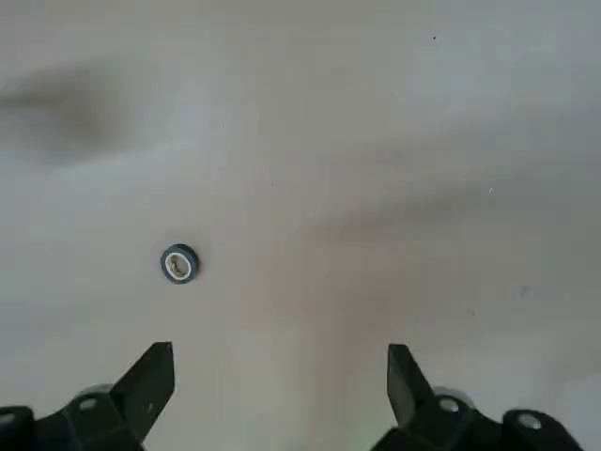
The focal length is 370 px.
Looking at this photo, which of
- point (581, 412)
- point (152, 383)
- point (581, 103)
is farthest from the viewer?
point (581, 412)

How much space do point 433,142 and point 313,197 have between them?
7.17 inches

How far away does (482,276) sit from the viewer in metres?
0.551

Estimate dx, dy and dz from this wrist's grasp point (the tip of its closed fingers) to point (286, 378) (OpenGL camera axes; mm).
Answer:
(-16, -185, -424)

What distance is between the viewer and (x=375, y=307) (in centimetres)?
55.7

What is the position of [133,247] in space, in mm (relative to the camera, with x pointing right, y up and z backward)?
(-241, -24, -519)

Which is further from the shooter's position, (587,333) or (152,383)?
(587,333)

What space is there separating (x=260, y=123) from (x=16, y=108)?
1.041 feet

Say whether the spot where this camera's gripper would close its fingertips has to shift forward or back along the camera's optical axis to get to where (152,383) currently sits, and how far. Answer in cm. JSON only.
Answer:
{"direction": "back", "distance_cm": 3.4}

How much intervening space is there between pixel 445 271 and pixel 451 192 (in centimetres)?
11.9

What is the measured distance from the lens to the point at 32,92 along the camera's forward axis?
1.530ft

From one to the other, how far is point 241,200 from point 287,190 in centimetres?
6.6

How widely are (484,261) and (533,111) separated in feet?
0.724

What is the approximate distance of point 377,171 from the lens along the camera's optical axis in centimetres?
50.7

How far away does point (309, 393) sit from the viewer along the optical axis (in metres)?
0.589

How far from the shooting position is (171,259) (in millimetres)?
515

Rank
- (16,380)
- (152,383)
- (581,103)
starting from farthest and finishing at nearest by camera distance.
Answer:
1. (16,380)
2. (581,103)
3. (152,383)

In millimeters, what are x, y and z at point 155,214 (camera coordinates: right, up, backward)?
(-206, 22, -509)

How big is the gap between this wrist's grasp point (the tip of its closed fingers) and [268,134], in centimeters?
38.1

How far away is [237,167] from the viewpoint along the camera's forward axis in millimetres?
499

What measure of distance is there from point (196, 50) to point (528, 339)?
653mm

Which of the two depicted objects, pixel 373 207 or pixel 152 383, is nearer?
pixel 152 383

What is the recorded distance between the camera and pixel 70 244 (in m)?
0.516

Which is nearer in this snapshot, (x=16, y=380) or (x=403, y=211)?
(x=403, y=211)

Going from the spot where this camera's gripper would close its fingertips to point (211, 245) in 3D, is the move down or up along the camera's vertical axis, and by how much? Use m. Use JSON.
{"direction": "up", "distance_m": 0.029}

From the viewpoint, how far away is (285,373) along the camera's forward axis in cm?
57.8

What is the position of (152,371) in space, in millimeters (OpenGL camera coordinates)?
(-50, -47, -122)
